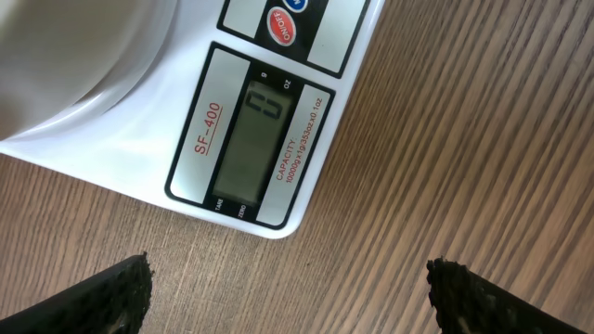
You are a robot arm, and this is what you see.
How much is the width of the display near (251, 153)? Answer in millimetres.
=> ~21 millimetres.
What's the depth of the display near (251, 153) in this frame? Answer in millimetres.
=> ~131 millimetres.
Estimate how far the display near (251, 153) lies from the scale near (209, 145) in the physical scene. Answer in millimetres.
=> ~18 millimetres.
